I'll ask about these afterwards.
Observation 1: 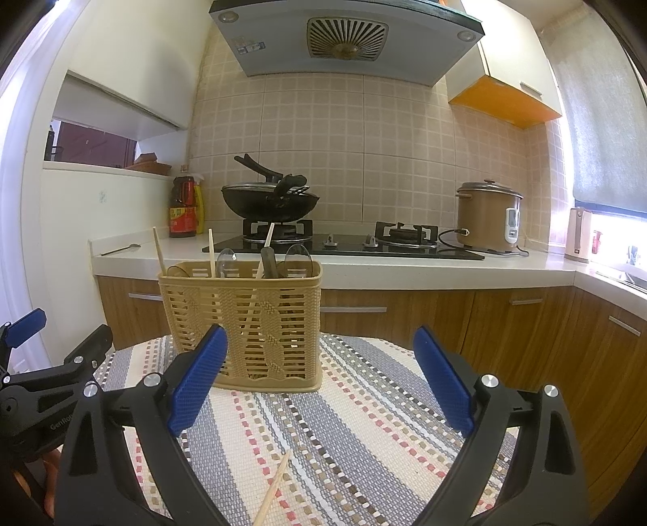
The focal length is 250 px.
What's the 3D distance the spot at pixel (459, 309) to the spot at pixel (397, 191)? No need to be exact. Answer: 653 millimetres.
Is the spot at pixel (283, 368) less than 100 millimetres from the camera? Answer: No.
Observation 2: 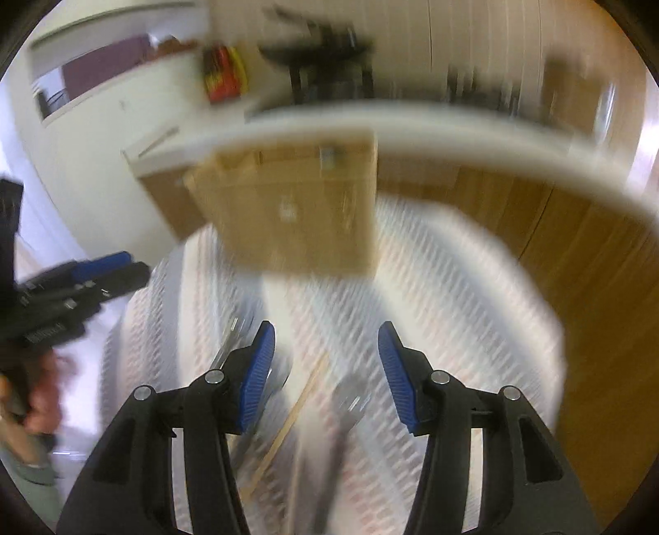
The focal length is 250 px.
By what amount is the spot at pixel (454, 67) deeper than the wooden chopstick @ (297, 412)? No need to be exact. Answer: 381 millimetres.
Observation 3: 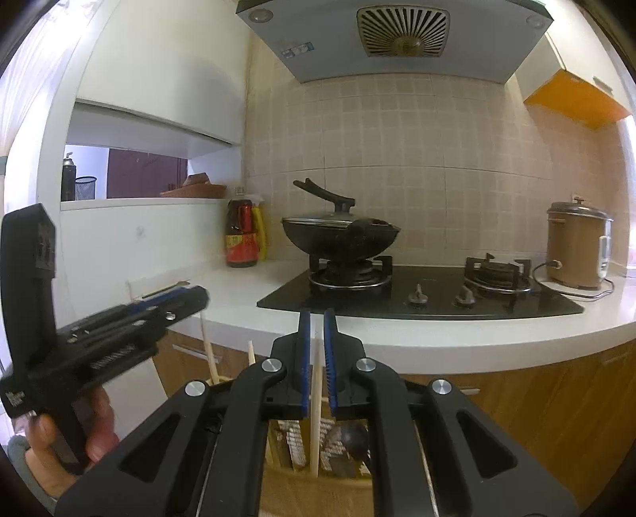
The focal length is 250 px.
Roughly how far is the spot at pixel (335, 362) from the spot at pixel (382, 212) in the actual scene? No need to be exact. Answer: 830 millimetres.
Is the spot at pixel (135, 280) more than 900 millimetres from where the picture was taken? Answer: No.
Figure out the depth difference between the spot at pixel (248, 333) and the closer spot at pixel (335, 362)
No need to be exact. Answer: 298 millimetres.
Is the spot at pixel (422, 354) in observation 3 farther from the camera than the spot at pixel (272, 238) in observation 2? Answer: Yes.
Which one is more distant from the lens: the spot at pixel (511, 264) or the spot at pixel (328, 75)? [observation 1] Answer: The spot at pixel (328, 75).
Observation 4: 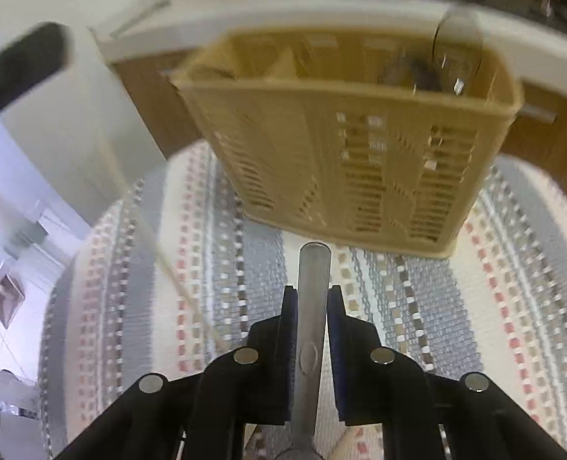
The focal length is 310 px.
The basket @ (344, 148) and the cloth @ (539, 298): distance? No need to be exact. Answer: 187 millimetres.
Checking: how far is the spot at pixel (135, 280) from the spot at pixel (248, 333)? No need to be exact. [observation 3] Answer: 382 millimetres.
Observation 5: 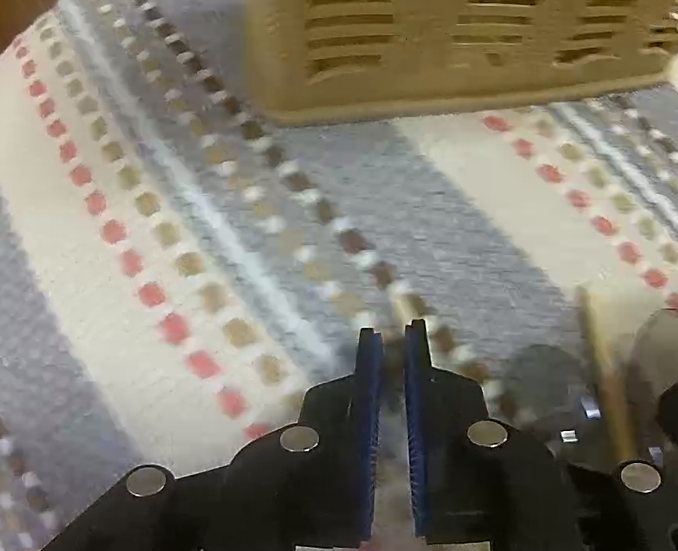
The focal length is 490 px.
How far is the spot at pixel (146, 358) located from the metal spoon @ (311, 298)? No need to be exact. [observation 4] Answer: 179 millimetres.
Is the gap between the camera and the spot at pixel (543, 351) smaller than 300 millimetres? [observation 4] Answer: Yes.
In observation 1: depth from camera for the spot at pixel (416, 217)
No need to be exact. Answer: 1035 millimetres.
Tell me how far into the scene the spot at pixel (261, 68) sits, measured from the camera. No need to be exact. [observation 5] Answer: 139 millimetres.
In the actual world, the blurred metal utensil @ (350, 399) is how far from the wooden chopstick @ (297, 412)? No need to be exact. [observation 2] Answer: 51 millimetres.
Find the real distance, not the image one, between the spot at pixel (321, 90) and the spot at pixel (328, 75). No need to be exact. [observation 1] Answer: 92 millimetres.
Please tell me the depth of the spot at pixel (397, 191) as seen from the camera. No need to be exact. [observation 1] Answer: 1013 millimetres.
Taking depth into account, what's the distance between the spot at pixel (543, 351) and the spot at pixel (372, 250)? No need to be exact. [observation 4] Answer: 159 millimetres.
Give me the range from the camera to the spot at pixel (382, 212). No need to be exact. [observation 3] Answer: 853 millimetres.
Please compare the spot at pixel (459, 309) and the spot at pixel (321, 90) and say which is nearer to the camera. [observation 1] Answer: The spot at pixel (459, 309).
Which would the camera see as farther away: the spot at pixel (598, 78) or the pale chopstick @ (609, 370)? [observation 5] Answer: The spot at pixel (598, 78).
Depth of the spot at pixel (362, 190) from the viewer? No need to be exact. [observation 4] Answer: 188 millimetres.
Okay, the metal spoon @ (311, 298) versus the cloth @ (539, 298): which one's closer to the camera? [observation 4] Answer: The metal spoon.
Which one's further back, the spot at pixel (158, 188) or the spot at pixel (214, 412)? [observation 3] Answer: The spot at pixel (158, 188).
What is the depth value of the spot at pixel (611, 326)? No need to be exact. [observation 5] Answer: 138 millimetres.
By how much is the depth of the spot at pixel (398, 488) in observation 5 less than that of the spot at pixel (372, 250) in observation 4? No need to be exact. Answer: 105 millimetres.
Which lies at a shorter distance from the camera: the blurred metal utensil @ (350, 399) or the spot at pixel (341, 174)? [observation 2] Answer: The spot at pixel (341, 174).
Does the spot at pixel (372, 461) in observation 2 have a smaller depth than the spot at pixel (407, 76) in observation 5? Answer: No.
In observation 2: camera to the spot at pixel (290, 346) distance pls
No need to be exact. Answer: 252 millimetres.
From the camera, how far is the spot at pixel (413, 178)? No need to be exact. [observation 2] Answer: 408 millimetres.
